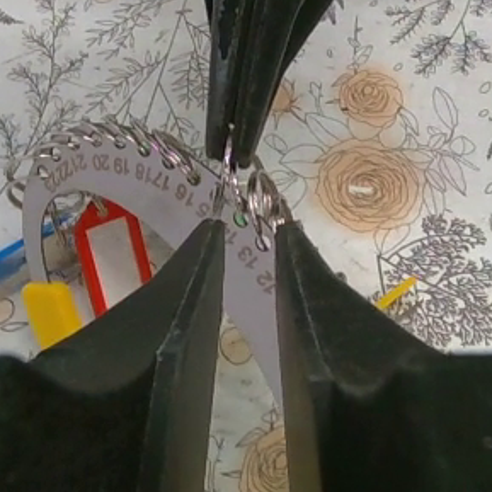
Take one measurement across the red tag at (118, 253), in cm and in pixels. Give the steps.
Real size ≈ 2.0 cm
Opposite edges: (80, 263), (146, 246)
Apparent size = √((146 − 80)² + (263 − 246)²) = 68 px
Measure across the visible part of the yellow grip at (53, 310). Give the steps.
Real size ≈ 1.4 cm
Opposite edges: (30, 319), (73, 303)
Apparent size = √((73 − 30)² + (319 − 303)²) = 46 px
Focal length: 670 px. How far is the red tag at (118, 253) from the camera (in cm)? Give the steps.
Distance = focal length × real size ÷ apparent size = 670 × 2.0 ÷ 68 = 19.7 cm
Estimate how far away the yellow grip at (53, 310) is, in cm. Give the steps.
Distance = focal length × real size ÷ apparent size = 670 × 1.4 ÷ 46 = 20.4 cm
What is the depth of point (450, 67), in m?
0.279
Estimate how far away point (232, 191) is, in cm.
15.9
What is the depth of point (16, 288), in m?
0.235
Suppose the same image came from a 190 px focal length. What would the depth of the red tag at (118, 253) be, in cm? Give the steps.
Distance = focal length × real size ÷ apparent size = 190 × 2.0 ÷ 68 = 5.6 cm
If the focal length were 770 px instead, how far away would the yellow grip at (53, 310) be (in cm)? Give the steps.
Distance = focal length × real size ÷ apparent size = 770 × 1.4 ÷ 46 = 23.4 cm
